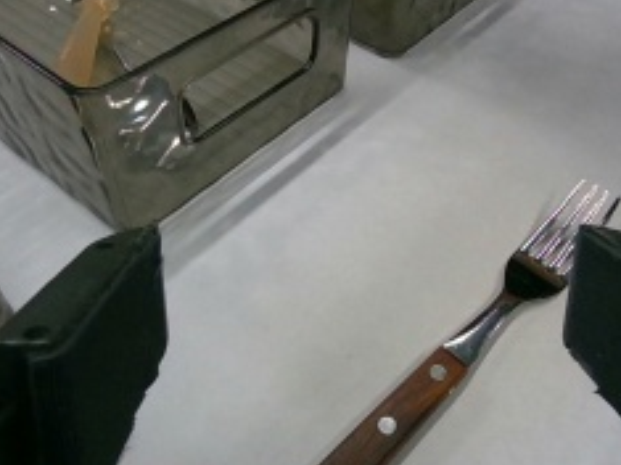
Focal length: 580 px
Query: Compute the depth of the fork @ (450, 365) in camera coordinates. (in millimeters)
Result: Depth: 199 millimeters.
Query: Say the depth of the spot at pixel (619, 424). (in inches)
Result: It's 7.7 inches away.
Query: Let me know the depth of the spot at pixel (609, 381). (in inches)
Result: About 3.5 inches.
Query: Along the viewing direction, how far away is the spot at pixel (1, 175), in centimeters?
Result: I'd estimate 26.6 centimeters.
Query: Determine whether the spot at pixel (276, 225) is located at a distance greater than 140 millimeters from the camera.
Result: Yes.
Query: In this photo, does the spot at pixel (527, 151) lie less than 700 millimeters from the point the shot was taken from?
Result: Yes.
